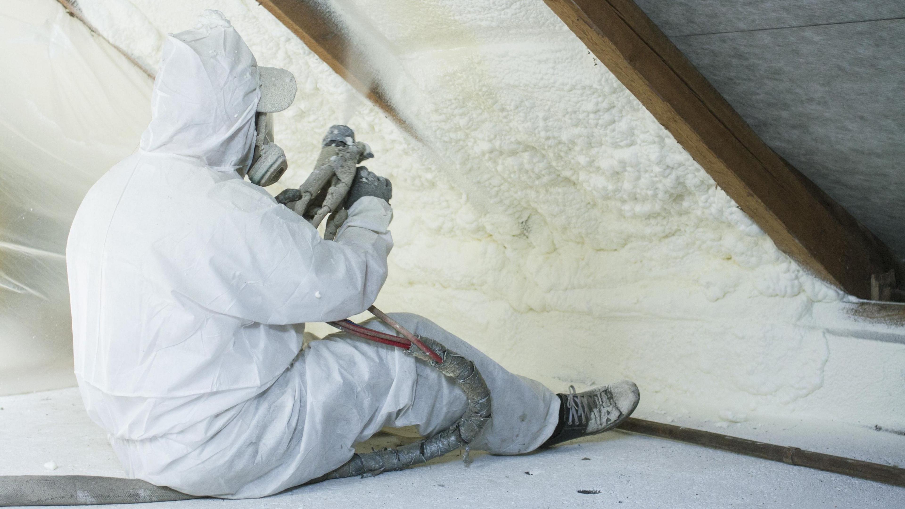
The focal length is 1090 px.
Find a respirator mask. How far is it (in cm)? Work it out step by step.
Position in the image: (264, 125)
Edge pixels: (262, 186), (277, 69)
Span in pixels = sqrt((277 - 262)**2 + (186 - 69)**2) = 118 px
Real span ~ 20.6 cm
Depth = focal length * real span / span in pixels = 1090 * 20.6 / 118 = 190.3 cm
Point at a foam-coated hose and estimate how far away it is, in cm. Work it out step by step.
Position in the image: (439, 439)
Edge pixels: (312, 481), (479, 374)
Span in pixels = sqrt((479 - 312)**2 + (481 - 374)**2) = 198 px
Real span ~ 35.2 cm
Depth = focal length * real span / span in pixels = 1090 * 35.2 / 198 = 193.8 cm
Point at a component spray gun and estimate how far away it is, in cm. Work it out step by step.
Position in the image: (328, 180)
Edge pixels: (309, 222), (352, 130)
Span in pixels = sqrt((352 - 309)**2 + (222 - 130)**2) = 102 px
Real span ~ 18.4 cm
Depth = focal length * real span / span in pixels = 1090 * 18.4 / 102 = 196.6 cm
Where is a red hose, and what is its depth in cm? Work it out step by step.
Position in the image: (385, 337)
Edge pixels: (328, 322), (442, 359)
Span in pixels = sqrt((442 - 328)**2 + (359 - 322)**2) = 120 px
Real span ~ 20.8 cm
Depth = focal length * real span / span in pixels = 1090 * 20.8 / 120 = 188.9 cm
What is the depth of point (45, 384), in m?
2.624
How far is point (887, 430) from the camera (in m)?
2.188
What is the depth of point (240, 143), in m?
1.839
